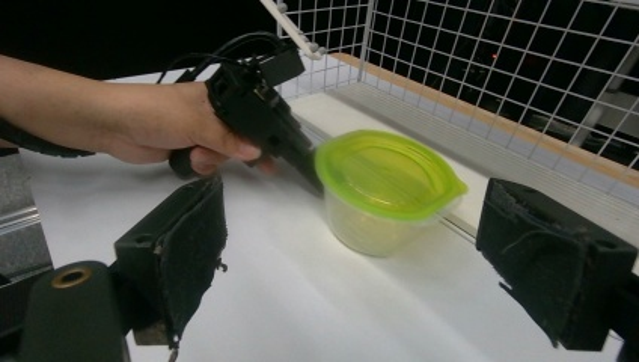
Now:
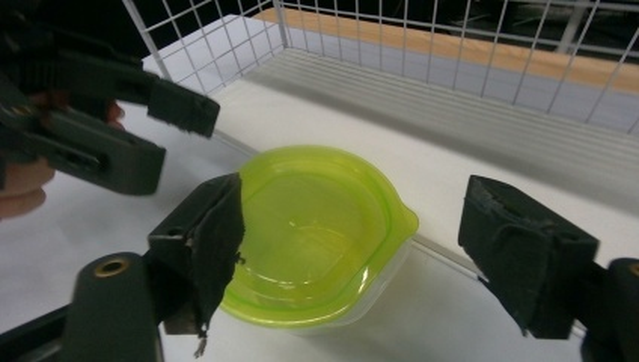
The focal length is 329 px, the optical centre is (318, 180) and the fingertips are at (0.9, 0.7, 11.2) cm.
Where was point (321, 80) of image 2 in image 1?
[386, 109]
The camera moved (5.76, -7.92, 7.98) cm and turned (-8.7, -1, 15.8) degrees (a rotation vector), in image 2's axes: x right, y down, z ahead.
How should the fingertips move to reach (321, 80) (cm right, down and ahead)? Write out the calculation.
Match in image 1: (386, 109)
Lens distortion: small
Corrected for the turn = (386, 109) rotated by (8.7, 1, -15.8) degrees = (365, 37)
Parallax in x = 365 - 321 = 44 px
Pixels from centre = 365 - 318 = 47 px
Depth = (focal length × move right - pixels from centre × move ahead) / parallax = (329 × 5.76 - 47 × 7.98) / 44 = (1895.04 - 375.06) / 44 = 1519.98 / 44 = 34.5 cm
Right of the camera = (x - centre x) × depth / focal length = (321 - 318) × 34.5 / 329 = 0.3 cm
Down from the camera = (y - centre y) × depth / focal length = (80 - 180) × 34.5 / 329 = -10.5 cm
From the fingertips = (right, down, depth) - fingertips = (0.3, -10.5, 34.5) - (0.9, 0.7, 11.2) = (-0.6, -11.2, 23.3) cm
Between the fingers? no
